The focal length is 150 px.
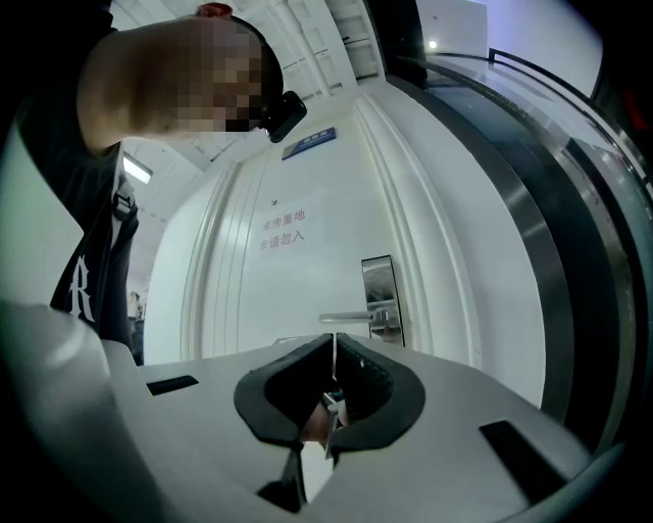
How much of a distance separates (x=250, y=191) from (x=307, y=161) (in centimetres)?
32.4

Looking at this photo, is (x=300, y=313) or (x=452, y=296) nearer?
(x=452, y=296)

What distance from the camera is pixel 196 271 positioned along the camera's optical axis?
1.971 feet

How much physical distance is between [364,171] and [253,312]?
56.9 cm

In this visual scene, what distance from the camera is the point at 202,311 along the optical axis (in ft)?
1.817

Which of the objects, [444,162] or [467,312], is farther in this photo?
[444,162]

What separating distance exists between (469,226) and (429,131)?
38.2cm

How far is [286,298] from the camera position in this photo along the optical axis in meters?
0.409

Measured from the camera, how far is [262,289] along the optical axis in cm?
45.2

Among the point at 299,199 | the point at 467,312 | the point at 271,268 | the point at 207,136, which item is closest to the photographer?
the point at 467,312

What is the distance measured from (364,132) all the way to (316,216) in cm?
39.8

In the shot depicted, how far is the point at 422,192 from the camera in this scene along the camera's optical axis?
30.1 centimetres

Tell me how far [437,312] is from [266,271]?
45.7cm

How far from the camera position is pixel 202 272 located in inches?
23.75

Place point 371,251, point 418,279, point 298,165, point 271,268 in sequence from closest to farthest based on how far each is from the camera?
point 418,279 → point 371,251 → point 271,268 → point 298,165

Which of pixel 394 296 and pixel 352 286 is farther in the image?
pixel 352 286

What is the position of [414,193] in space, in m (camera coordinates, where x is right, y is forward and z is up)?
(0.198, 0.312, 0.153)

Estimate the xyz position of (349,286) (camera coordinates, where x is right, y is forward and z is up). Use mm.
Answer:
(48, 355, -62)

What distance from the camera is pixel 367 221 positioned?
39.1 cm

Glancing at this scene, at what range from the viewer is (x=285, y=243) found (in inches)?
18.65

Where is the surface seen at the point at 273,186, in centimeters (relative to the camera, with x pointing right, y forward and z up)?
(-23.7, 61.2, 32.0)

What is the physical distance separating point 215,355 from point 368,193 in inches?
30.59

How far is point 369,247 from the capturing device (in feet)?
1.201
